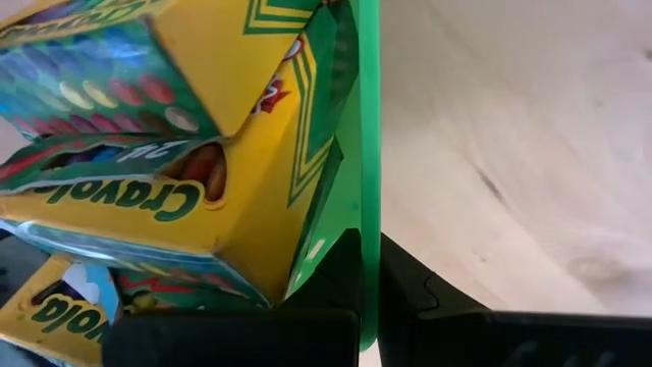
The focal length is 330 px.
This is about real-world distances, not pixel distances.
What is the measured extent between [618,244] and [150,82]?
23.6 centimetres

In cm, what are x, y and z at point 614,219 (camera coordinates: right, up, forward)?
(15.6, -1.7, 17.8)

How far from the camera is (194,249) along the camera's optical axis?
0.231ft

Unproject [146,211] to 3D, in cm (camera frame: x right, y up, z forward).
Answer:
(-4.3, -0.5, 7.7)

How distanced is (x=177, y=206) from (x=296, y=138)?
0.116 ft

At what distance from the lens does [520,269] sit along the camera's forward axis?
21.2 cm

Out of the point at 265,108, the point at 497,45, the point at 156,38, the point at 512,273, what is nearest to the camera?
the point at 156,38

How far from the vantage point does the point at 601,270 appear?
19.2cm

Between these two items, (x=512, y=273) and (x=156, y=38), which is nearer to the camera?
(x=156, y=38)

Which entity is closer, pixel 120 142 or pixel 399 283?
pixel 399 283

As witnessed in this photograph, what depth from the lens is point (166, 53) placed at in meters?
0.070

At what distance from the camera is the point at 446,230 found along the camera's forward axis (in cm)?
22.1

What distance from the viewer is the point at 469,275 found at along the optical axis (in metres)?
0.228

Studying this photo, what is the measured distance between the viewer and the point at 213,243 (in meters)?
0.070

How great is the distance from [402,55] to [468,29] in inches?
1.39

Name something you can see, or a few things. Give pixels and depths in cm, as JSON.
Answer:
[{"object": "crayon boxes", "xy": [153, 153], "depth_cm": 8.5}]

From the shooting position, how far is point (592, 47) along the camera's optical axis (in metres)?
0.152

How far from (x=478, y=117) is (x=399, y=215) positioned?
82mm
